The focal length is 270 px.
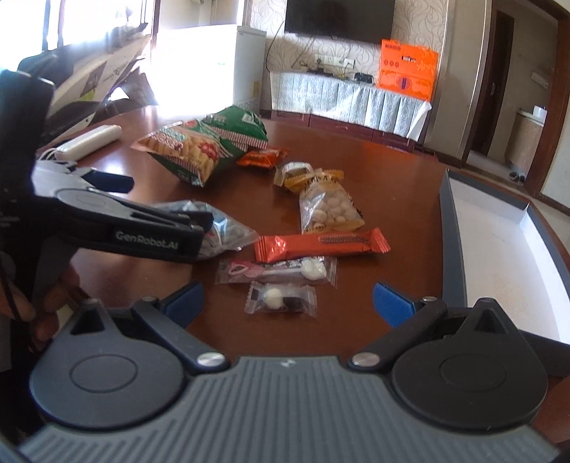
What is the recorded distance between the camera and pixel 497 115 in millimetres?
2576

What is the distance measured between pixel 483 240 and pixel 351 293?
224 millimetres

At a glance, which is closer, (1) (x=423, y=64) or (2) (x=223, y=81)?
(1) (x=423, y=64)

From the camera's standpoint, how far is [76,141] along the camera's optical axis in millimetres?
363

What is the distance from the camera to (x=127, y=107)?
3.927ft

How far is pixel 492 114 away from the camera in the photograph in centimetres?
263.7

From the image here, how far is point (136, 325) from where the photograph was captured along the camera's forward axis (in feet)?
0.240

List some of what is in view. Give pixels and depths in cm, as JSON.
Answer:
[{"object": "seed bag", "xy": [228, 231], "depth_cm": 24.0}, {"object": "grey box", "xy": [451, 227], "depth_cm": 25.2}, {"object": "lollipop wrapper", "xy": [278, 270], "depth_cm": 21.2}, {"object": "small candy wrapper", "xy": [281, 297], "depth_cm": 18.9}]

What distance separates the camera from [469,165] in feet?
7.437

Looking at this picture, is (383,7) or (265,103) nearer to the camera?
(383,7)

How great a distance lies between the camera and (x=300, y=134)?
1.868ft

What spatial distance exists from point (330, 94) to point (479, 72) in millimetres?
1424

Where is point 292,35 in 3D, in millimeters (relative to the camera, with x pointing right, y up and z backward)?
(25, 1803, -2111)

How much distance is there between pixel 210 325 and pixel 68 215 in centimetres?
11.9

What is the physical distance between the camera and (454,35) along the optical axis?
1.531 m

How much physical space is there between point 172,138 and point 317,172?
0.575ft

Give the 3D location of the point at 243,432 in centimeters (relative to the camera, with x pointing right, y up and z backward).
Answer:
(-0.9, -4.1, -3.8)

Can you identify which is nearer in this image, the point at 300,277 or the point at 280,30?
the point at 300,277
